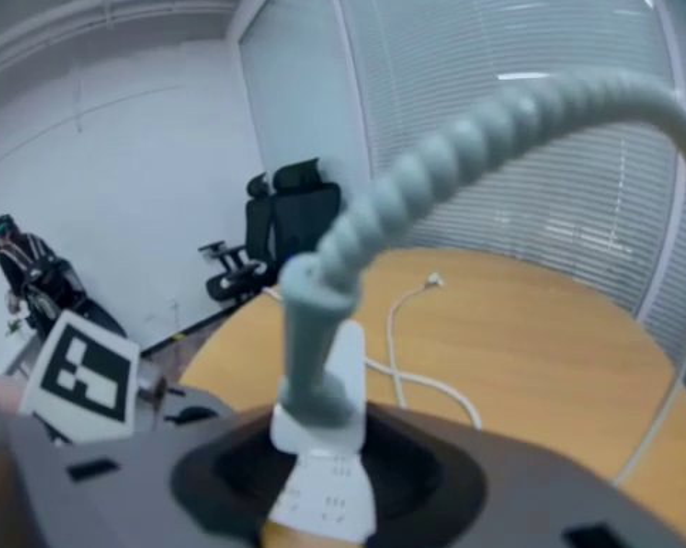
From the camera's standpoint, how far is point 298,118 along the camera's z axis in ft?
3.691

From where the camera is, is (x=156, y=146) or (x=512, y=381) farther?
(x=156, y=146)

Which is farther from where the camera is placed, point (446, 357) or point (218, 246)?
point (218, 246)

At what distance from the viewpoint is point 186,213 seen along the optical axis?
1.482 m

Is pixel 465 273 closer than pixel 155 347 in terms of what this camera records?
Yes

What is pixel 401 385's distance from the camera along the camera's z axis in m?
0.263

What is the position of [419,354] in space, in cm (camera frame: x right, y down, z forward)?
(12.4, 12.5, 31.6)

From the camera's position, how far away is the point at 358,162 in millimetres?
973

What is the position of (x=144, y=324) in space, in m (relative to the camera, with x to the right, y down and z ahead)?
(-1.727, 0.394, 1.385)

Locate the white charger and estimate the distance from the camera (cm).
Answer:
(395,372), 27.7 cm

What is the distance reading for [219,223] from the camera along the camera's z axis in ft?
5.498

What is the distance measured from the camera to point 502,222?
24.39 inches

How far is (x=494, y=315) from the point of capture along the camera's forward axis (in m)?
0.383

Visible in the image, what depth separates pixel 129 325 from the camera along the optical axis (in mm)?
1296

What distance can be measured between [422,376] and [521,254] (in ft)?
2.013

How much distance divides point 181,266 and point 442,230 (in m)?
1.898

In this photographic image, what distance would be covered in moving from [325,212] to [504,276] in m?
0.866

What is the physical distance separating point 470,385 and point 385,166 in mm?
870
